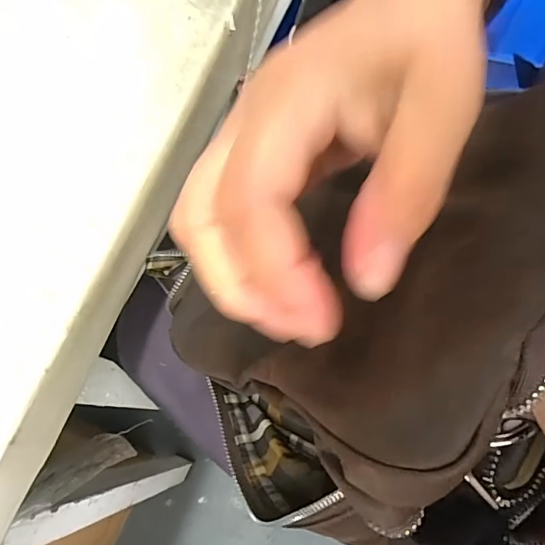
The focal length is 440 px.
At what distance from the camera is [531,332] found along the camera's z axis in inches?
4.31

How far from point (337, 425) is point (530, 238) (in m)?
0.077

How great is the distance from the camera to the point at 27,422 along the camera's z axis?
0.781 ft

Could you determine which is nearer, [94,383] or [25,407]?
[25,407]

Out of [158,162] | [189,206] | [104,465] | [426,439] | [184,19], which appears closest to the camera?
[426,439]

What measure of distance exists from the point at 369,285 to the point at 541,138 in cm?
8.6

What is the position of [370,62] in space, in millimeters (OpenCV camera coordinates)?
(27, -57, 118)

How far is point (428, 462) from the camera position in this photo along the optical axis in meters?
0.106

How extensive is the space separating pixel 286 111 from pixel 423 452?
92 millimetres

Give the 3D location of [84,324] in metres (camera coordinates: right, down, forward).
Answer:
(-0.106, 0.029, 0.253)

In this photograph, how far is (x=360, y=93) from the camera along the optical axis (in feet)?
0.400

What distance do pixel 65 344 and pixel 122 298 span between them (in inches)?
2.47

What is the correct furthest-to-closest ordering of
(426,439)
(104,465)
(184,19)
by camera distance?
(104,465), (184,19), (426,439)

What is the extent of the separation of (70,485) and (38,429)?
0.126 m

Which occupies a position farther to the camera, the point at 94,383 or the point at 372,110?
the point at 94,383

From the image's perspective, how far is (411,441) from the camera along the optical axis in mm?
110

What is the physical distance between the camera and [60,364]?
0.245 meters

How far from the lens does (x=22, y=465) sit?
0.244 meters

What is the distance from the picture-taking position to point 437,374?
113 mm

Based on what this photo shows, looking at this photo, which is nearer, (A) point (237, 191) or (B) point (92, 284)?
(A) point (237, 191)

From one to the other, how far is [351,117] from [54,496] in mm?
351

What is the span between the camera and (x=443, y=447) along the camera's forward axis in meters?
0.106

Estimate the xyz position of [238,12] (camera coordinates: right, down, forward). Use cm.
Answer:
(-2.4, -18.7, 31.7)
